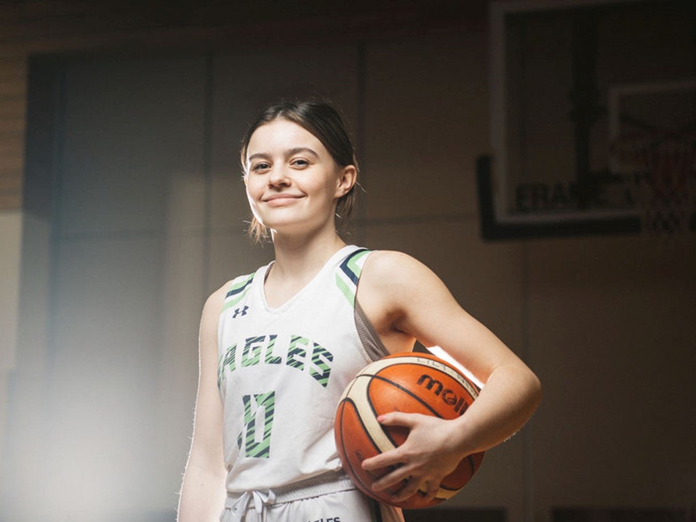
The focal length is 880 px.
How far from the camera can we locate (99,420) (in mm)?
5708

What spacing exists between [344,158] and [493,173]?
10.7 ft

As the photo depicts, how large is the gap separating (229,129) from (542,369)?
2535 mm

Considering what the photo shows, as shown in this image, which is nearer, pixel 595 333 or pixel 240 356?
pixel 240 356

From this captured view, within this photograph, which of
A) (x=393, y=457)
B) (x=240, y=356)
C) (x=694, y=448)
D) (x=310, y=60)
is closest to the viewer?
(x=393, y=457)

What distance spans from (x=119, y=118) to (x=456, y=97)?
91.4 inches

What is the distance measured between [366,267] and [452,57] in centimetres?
418

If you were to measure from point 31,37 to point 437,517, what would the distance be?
4069 mm

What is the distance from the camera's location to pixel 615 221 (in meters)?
4.61

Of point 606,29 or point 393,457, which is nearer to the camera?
point 393,457

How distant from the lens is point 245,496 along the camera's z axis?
5.02ft

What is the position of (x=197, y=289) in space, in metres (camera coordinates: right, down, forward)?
(-0.97, 0.19, 5.71)

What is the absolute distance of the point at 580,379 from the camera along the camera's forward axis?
5000mm

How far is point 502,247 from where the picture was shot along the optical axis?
17.3 feet

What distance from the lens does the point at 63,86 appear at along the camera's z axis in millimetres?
6189

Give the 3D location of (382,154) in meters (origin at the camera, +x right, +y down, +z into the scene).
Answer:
(0.22, -0.67, 5.58)

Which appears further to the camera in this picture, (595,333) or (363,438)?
(595,333)

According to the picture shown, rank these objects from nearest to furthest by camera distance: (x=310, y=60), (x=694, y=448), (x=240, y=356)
(x=240, y=356) → (x=694, y=448) → (x=310, y=60)

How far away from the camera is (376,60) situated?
568cm

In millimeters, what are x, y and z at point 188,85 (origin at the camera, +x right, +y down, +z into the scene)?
(-1082, -1190, 5991)

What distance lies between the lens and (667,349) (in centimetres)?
492

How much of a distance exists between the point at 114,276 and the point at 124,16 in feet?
5.63

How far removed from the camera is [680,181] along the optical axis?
179 inches
